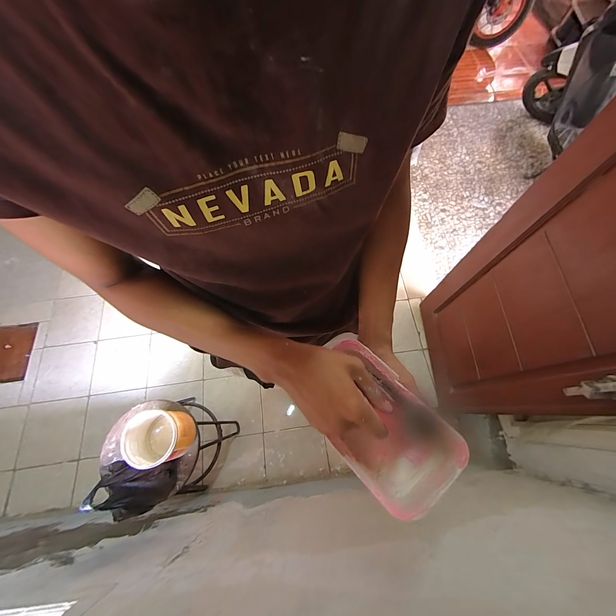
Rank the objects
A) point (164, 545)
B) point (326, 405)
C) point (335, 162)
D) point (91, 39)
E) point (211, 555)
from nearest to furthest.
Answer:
point (91, 39)
point (335, 162)
point (326, 405)
point (211, 555)
point (164, 545)

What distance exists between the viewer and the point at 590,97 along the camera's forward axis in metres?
1.602

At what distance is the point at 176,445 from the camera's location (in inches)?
31.93

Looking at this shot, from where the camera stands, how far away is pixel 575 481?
0.797 meters

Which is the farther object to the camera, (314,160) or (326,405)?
(326,405)

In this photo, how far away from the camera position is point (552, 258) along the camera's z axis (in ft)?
2.255

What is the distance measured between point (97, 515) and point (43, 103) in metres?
1.457

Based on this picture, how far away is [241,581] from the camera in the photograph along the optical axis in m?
0.543

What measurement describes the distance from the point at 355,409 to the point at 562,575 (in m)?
0.560

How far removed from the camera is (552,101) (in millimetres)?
1911

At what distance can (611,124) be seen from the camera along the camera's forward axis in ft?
1.749

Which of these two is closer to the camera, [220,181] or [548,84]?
[220,181]

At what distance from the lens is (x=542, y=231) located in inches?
27.98

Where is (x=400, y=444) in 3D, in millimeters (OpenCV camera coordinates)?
(122, 179, 355)

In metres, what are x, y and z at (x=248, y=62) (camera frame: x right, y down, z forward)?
(-0.031, -0.131, 0.144)

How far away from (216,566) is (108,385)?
1.202 metres

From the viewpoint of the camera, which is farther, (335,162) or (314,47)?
(335,162)

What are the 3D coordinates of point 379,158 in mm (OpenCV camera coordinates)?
(61, -127, 230)

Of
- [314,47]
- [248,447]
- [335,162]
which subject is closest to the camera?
[314,47]

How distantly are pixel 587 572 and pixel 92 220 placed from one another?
0.852 metres

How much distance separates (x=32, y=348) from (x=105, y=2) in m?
2.116

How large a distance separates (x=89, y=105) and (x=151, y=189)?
4.9 cm

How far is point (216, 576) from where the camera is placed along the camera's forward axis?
58.0 centimetres
